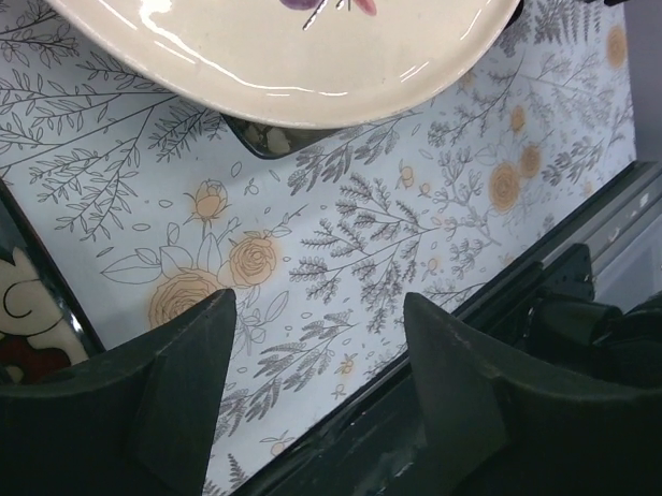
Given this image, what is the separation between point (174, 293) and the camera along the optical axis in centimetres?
20.4

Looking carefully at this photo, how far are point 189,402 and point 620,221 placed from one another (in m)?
0.505

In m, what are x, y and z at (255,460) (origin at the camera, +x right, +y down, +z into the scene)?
(-0.044, 0.122, 0.240)

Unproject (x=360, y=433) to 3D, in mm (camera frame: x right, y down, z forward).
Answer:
(20, 125, 283)

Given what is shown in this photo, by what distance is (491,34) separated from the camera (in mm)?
162

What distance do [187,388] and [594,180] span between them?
1.472 feet

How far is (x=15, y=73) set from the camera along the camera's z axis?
0.525 feet

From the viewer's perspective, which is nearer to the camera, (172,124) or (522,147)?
(172,124)

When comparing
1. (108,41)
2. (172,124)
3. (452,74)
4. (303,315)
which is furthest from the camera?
(303,315)

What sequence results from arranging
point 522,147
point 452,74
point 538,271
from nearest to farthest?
1. point 452,74
2. point 522,147
3. point 538,271

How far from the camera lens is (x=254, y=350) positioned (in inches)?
9.12

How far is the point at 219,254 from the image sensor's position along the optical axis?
215mm

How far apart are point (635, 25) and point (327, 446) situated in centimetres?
49.3

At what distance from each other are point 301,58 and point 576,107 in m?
0.346

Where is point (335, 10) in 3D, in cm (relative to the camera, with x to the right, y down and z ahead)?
(0.2, -8.1, 14.4)

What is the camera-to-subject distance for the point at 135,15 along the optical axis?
0.115 m

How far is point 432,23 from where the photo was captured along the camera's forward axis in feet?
0.517

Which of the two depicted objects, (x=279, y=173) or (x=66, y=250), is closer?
(x=66, y=250)

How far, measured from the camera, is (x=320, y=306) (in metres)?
0.253

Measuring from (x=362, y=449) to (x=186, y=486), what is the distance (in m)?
0.211

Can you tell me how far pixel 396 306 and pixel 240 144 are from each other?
14.9 cm

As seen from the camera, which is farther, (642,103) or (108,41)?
(642,103)

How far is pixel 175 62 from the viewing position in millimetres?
121
